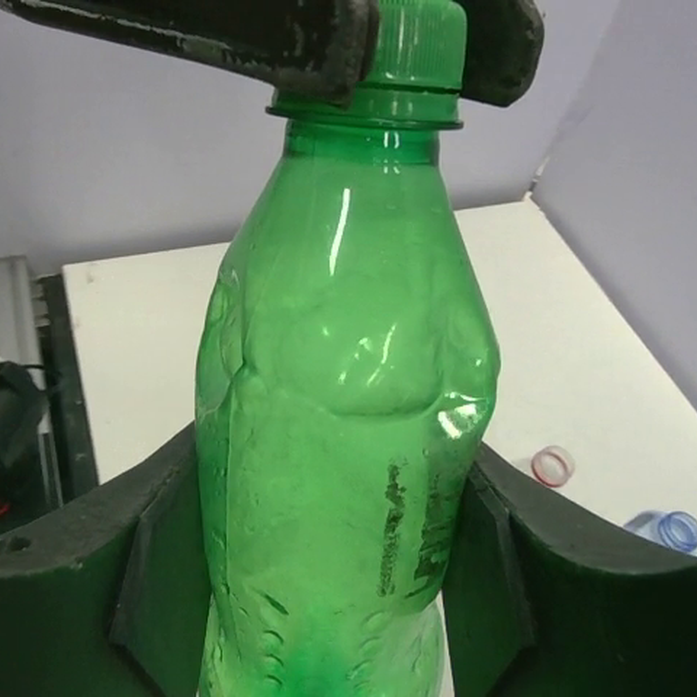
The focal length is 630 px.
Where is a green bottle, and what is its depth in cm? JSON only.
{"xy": [346, 388], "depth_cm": 9.7}
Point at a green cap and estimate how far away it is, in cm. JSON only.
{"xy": [427, 93], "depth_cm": 9.4}
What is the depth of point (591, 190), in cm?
88.4
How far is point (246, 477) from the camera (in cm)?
10.6
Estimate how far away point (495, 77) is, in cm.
10.1
